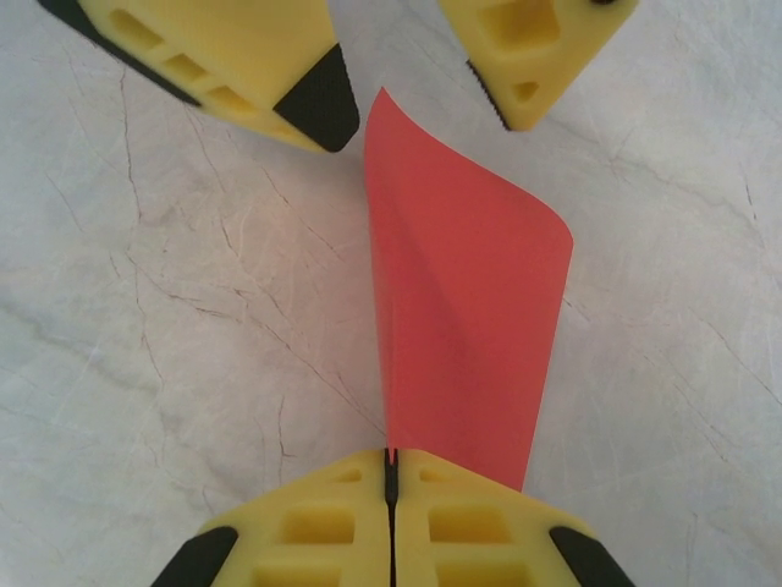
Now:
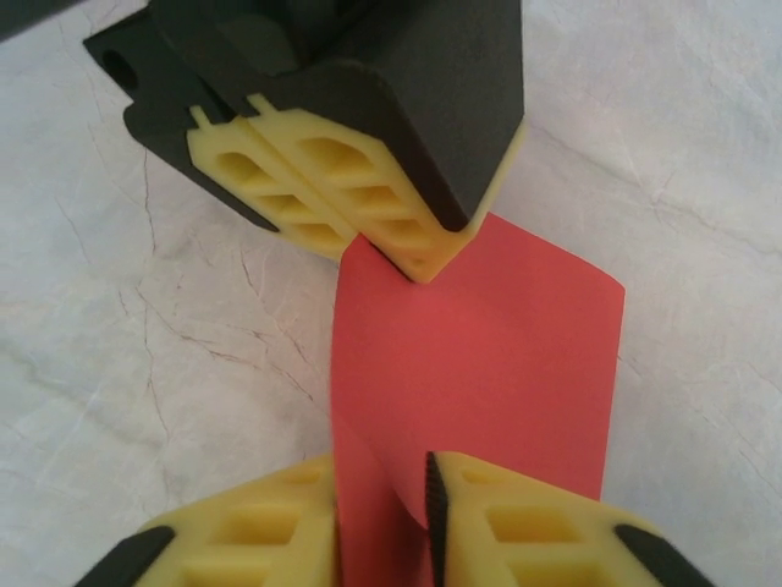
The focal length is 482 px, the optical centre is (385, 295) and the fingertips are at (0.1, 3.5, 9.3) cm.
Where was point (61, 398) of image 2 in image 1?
[66, 352]
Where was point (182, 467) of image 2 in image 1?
[176, 408]
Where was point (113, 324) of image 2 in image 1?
[107, 286]
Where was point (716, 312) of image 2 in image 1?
[663, 261]
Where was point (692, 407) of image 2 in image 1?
[634, 348]
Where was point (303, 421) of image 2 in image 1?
[282, 366]
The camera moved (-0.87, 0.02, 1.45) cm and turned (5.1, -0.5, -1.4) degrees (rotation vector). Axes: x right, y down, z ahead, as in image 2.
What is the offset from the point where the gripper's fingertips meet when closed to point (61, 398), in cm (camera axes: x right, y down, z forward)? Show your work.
Same point in image 1: (66, 352)
Lens distortion: small, but there's too little parallax to triangulate reliably
Depth ≈ 11.5 cm
Right of the camera = (x - centre x) · depth / focal length = (61 - 385) · 11.5 / 482 = -7.7 cm
Down from the camera = (y - centre y) · depth / focal length = (398 - 295) · 11.5 / 482 = 2.5 cm
Offset = (right, down, depth) - fingertips = (-7.7, 2.5, 11.5) - (0.1, 3.5, 9.3) = (-7.8, -1.0, 2.2) cm
Is that point where the fingertips would close? no
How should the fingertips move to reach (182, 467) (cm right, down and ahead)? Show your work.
Same point in image 1: (176, 408)
Lens distortion: small
With the camera's turn undone = (176, 408) rotated by (-5.1, 0.5, 1.4) degrees = (173, 449)
Disparity in y = 449 - 467 = -18 px
Pixels from centre = 449 - 295 = 154 px
Depth = (focal length · move down - pixels from centre · move ahead) / disparity = (482 · 0.02 - 154 · 1.45) / (-18) = (9.64 - 223.3) / (-18) = -213.66 / (-18) = 11.9 cm
Right of the camera = (x - centre x) · depth / focal length = (182 - 385) · 11.9 / 482 = -5.0 cm
Down from the camera = (y - centre y) · depth / focal length = (467 - 295) · 11.9 / 482 = 4.2 cm
Offset = (right, down, depth) - fingertips = (-5.0, 4.2, 11.9) - (0.1, 3.5, 9.3) = (-5.1, 0.7, 2.6) cm
Is that point where the fingertips would close? no
